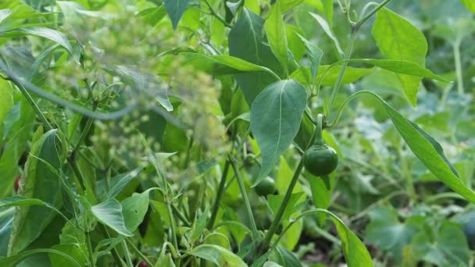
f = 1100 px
How far is it from the green leaf at column 40, row 190 over to the green stem at column 283, row 201? Answer in inches. No need to be exact. Return JSON.
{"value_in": 7}
Tell me the actual length of the green leaf at column 40, row 190. Answer in inches. No need to be exact. Return JSON.
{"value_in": 4}
How wide do my fingers need to spread to hold the green pepper fruit at column 320, row 160? Answer in inches. No need to be exact. Return JSON.
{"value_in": 1}
